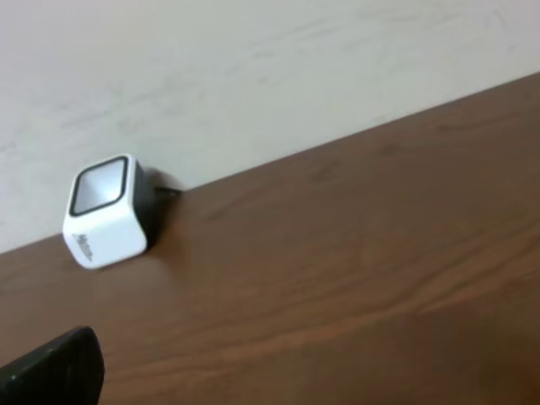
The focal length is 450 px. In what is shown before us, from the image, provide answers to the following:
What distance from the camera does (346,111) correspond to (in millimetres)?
563

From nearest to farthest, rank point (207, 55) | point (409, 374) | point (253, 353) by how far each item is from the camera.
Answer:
point (409, 374) → point (253, 353) → point (207, 55)

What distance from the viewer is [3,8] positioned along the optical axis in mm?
526

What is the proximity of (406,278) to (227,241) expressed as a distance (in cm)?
21.0

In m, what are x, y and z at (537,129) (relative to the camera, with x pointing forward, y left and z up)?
(0.427, -0.275, 0.075)

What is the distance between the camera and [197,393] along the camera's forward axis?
12.62 inches

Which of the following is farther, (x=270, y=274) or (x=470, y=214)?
(x=270, y=274)

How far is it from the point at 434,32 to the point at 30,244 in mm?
623

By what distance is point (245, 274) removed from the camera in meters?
0.42

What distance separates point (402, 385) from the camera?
260mm

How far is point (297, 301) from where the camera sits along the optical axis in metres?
0.36

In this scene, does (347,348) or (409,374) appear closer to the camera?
(409,374)

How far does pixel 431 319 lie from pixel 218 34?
39.9 centimetres

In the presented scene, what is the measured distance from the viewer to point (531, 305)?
26.6 cm

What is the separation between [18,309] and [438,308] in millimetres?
460

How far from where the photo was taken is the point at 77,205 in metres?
0.53

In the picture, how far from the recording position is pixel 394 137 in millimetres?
528

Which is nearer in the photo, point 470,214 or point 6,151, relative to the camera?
point 470,214

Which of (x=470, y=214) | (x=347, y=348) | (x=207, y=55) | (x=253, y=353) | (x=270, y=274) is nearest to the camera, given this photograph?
(x=347, y=348)

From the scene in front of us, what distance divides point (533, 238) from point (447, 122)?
0.774 ft

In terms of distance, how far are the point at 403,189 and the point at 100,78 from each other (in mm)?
384

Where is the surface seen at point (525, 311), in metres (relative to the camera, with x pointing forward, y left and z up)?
(0.264, -0.162, -0.069)

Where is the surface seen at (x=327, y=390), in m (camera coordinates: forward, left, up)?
(0.278, -0.037, -0.119)
